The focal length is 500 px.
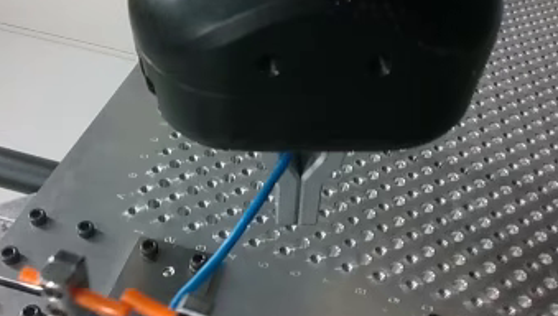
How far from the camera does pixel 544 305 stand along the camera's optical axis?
0.315 meters

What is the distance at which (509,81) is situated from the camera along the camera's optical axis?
0.511 metres

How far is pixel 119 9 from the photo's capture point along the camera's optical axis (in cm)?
153.9

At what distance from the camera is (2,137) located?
134.1 centimetres

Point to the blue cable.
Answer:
(247, 219)

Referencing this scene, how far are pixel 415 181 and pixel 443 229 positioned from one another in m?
0.045

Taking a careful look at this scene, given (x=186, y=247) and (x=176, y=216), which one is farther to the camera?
(x=176, y=216)

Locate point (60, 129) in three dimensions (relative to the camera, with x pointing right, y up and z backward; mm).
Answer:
(-615, 81, -1392)

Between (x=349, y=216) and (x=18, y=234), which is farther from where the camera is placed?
(x=349, y=216)

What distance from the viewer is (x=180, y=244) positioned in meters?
0.305

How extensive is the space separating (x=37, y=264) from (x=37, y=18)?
1582 millimetres

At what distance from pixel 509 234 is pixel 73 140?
124.6 centimetres

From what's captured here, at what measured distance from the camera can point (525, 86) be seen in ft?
1.672

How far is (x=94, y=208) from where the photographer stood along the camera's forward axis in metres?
0.316

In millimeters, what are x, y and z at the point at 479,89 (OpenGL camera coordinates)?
(191, 65, -491)

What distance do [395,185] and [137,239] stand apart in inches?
7.48

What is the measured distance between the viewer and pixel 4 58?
5.208 feet

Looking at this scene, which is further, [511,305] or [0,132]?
[0,132]
